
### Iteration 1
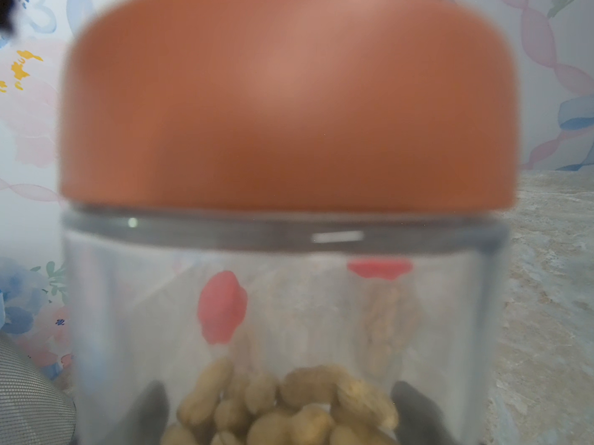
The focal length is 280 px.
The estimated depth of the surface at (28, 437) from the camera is 0.268 metres.

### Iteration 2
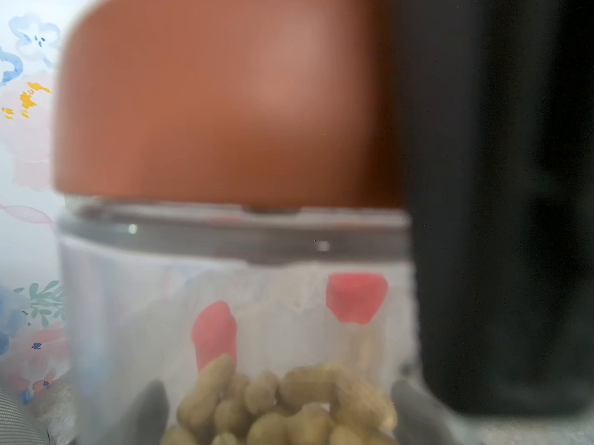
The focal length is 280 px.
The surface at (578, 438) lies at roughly 0.266 metres from the camera.

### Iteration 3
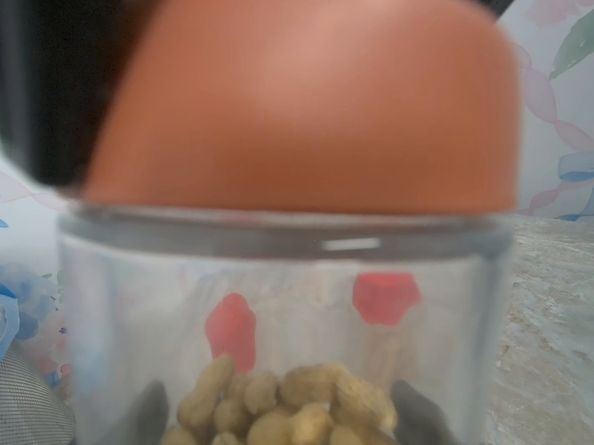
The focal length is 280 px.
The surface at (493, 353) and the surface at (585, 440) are 0.091 metres apart.
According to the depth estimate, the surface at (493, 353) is 0.340 metres from the camera.
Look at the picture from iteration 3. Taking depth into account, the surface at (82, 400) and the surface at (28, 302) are 0.438 metres apart.

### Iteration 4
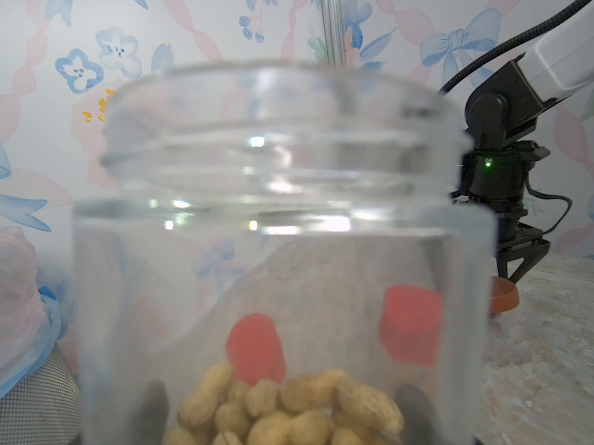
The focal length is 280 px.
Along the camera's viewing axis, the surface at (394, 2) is 0.643 metres out.
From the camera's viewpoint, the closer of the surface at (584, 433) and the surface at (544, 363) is the surface at (584, 433).
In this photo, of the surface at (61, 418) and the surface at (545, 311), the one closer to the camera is the surface at (61, 418).
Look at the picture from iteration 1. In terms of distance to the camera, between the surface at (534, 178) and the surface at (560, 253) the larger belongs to the surface at (534, 178).
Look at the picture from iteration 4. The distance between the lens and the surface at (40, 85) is 0.405 metres.
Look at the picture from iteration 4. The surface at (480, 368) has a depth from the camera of 0.370 metres.
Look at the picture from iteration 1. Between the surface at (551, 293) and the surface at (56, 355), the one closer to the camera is the surface at (551, 293).
